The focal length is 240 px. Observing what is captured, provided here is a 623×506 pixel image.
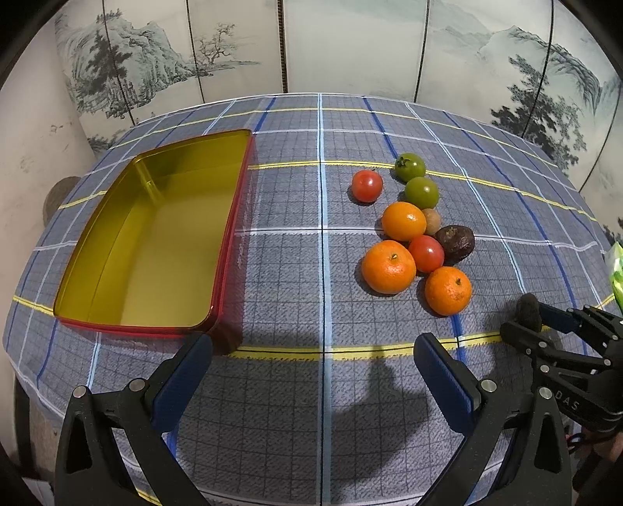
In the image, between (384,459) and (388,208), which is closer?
(384,459)

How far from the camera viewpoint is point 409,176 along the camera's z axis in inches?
9.46

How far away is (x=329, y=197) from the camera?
23.9 cm

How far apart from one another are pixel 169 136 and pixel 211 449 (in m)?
0.514

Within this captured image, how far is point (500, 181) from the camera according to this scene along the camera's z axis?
0.910ft

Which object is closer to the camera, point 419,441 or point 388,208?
point 419,441

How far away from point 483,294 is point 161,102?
145.8 centimetres

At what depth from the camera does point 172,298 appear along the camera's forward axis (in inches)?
6.87

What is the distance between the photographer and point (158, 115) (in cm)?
91.3

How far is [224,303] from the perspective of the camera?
12.8cm

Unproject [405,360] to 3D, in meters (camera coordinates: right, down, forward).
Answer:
(0.065, 0.067, 0.146)

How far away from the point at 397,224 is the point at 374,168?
0.389 ft

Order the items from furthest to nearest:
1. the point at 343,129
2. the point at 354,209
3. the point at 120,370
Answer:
the point at 343,129 → the point at 354,209 → the point at 120,370

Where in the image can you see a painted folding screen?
[311,46]

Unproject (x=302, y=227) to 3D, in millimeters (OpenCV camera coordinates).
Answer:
(-9, -33, 216)

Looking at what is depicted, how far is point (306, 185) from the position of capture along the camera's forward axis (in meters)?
0.251

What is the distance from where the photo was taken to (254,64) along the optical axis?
0.667 metres

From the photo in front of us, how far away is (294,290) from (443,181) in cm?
23.8
